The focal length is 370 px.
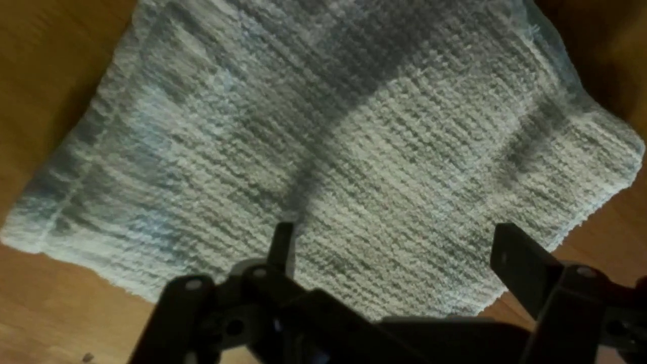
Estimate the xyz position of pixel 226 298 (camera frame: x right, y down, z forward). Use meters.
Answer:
(-0.029, 0.034, 0.110)

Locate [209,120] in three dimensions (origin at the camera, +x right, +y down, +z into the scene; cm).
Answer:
(-4.5, -2.5, 14.3)

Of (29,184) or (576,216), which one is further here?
(576,216)

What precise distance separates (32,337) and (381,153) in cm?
19.3

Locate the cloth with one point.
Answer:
(348,152)

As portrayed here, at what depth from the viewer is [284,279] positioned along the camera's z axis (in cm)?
11.2

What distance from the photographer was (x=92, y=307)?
0.182m

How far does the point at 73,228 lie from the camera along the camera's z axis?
0.144 m

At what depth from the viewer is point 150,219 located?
0.151 m

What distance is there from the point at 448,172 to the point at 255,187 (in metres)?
0.085

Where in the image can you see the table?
(60, 303)

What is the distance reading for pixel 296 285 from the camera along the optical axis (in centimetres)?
10.8

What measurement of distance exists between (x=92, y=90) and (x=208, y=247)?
0.078 m

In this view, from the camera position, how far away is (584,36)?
163 millimetres

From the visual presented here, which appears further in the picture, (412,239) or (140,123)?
(412,239)

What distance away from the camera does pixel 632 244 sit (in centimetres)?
21.3

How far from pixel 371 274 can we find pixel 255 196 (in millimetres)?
70

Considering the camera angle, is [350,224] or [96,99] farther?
[350,224]

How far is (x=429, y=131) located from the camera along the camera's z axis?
6.19 inches
